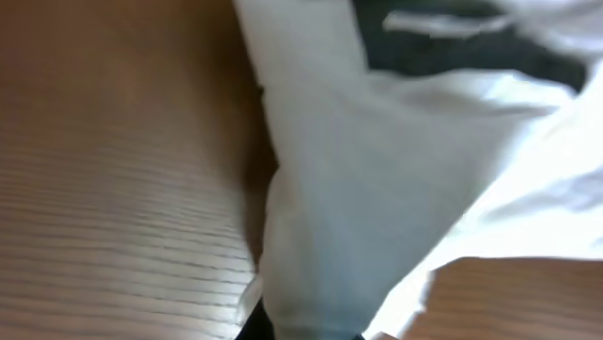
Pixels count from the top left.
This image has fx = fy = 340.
farther from viewpoint the point at (574,191) vs the point at (79,273) = The point at (574,191)
farther from viewpoint the point at (585,165) vs the point at (350,78) = The point at (585,165)
the point at (585,165) / the point at (79,273) distance = 31.0 cm
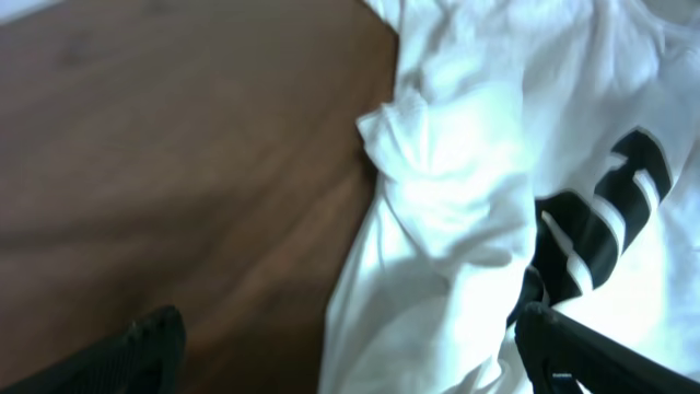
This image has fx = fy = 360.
farther from viewpoint the point at (327,285) vs the point at (156,173) = The point at (156,173)
farther from viewpoint the point at (480,173) vs the point at (399,41) = The point at (399,41)
the point at (480,173) / the point at (540,263) distance = 5.9 cm
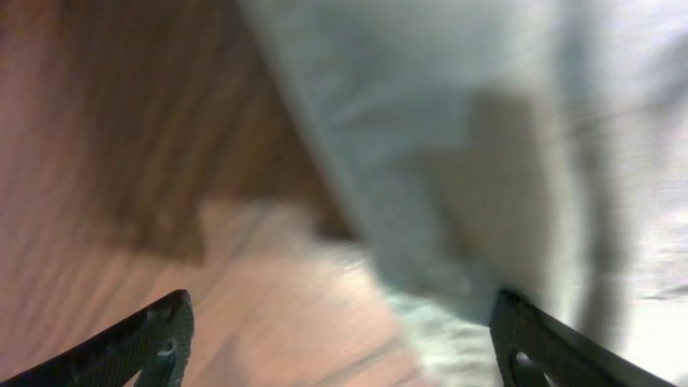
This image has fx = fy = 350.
the point at (53,306) / the point at (94,152) distance = 5.9 cm
